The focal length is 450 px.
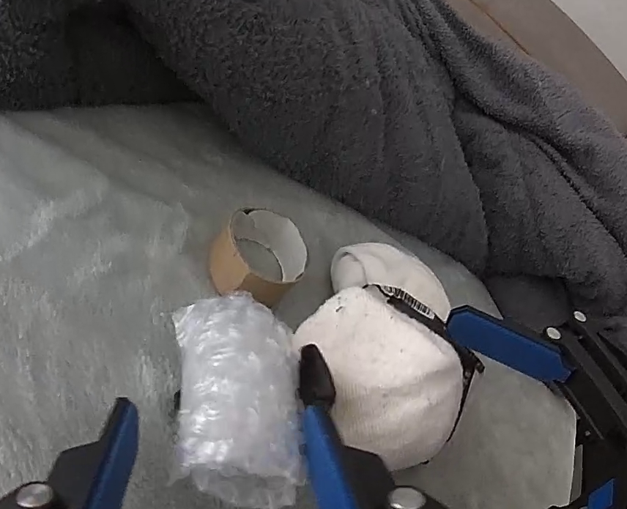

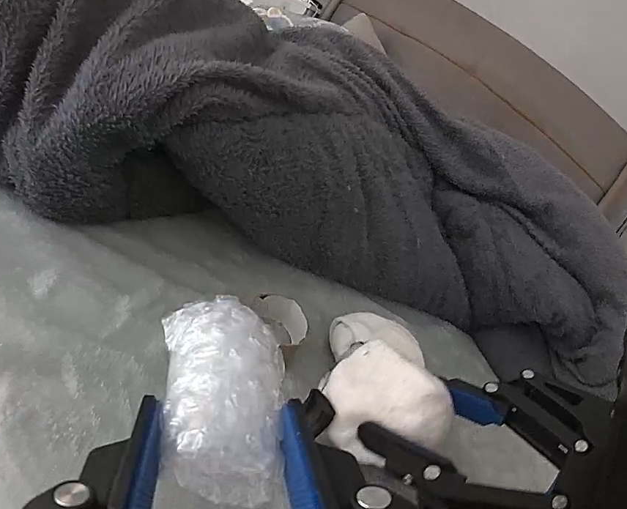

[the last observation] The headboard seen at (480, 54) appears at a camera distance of 70.1 inches.
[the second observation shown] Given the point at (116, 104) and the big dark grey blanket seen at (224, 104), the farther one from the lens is the big dark grey blanket seen at (224, 104).
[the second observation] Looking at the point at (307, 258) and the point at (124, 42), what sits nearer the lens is the point at (124, 42).
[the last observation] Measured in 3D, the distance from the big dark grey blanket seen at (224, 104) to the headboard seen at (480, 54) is 74.8 inches.
